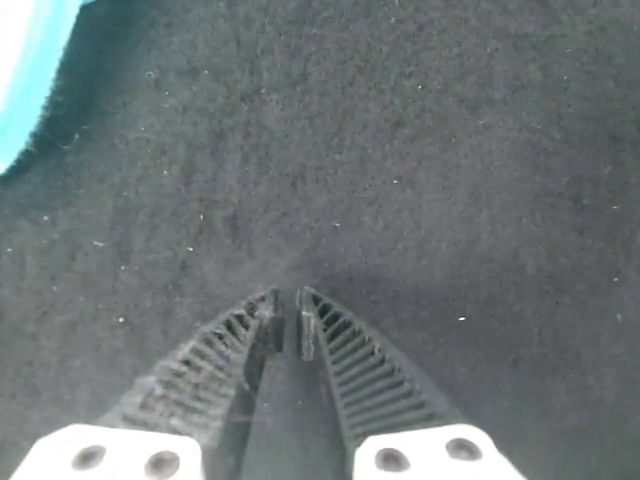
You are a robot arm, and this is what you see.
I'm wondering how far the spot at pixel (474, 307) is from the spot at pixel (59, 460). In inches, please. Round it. 5 inches
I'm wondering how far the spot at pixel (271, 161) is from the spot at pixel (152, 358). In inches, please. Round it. 3 inches
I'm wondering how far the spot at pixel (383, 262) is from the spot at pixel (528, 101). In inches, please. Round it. 3 inches
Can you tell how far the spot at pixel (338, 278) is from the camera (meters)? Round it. 0.14 meters
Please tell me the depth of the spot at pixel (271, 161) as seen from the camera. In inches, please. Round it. 6 inches
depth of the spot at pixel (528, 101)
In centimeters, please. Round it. 15 centimeters
